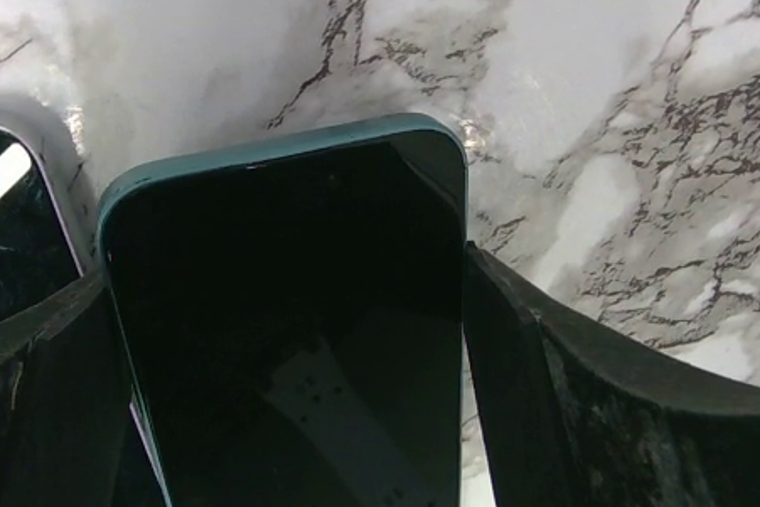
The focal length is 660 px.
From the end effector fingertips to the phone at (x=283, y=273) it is 0.007 meters.
